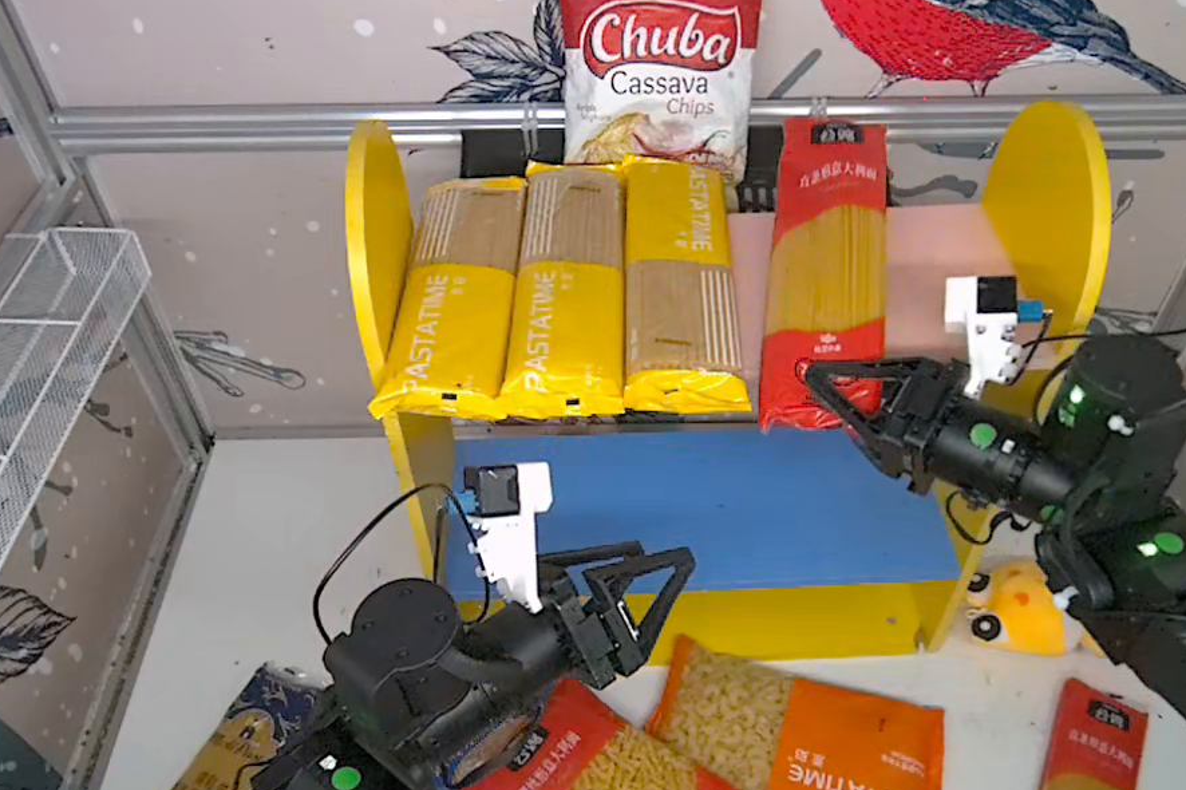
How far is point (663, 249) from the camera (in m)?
0.774
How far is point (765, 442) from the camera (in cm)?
66.2
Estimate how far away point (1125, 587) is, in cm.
53.3
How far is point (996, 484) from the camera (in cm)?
60.9
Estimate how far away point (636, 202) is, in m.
0.819
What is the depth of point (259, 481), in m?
1.238
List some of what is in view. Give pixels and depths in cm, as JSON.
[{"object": "white wire mesh basket", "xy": [34, 362], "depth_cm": 87.0}]
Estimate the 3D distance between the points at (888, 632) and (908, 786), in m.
0.175
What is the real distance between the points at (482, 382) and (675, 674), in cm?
43.1
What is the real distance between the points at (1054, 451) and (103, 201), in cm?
95.4
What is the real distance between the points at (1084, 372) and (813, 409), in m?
0.177
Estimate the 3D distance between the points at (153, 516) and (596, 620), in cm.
83.9
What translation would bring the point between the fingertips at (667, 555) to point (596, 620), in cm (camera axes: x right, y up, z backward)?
-4.6, -3.5, 7.4
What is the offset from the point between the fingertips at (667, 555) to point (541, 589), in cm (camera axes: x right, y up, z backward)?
-8.0, -1.8, 5.9
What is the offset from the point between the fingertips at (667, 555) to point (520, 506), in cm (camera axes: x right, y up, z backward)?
-9.3, 3.2, 6.0
